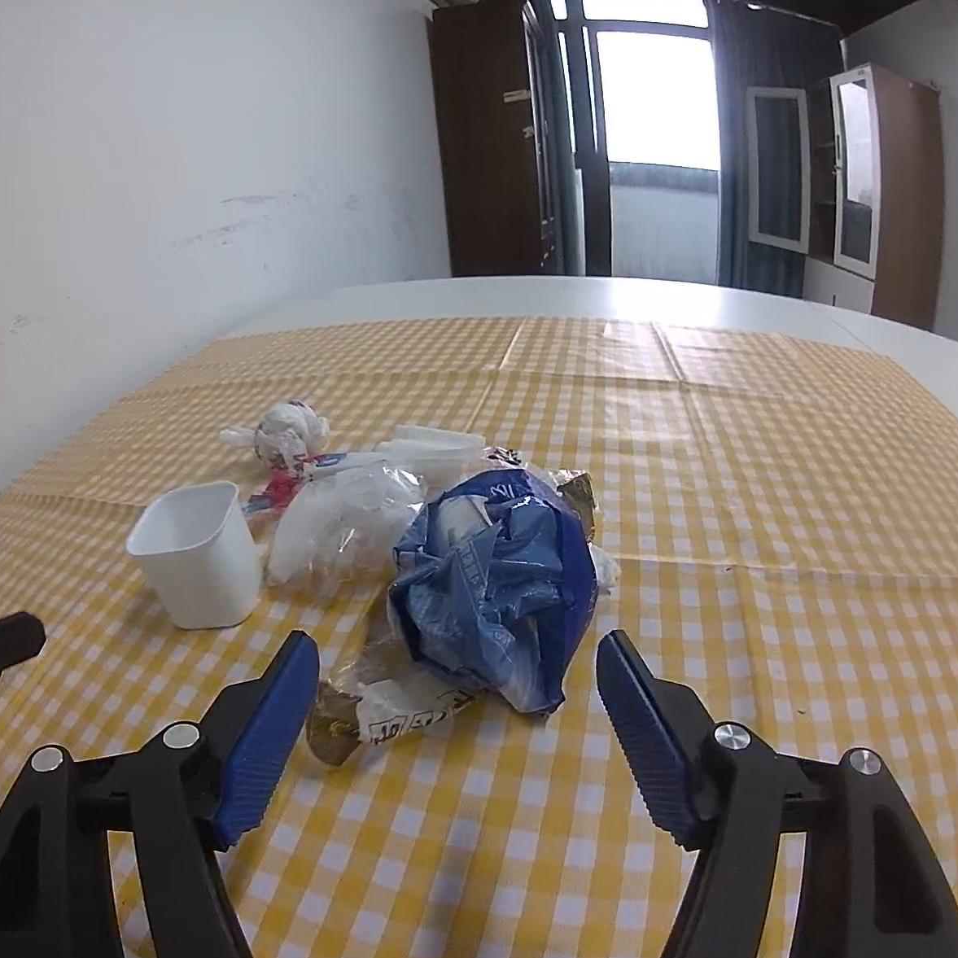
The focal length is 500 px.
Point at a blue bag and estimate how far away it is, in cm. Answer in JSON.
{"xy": [494, 608], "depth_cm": 17.8}
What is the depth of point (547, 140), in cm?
195.4
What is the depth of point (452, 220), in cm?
206.8
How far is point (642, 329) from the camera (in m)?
0.615
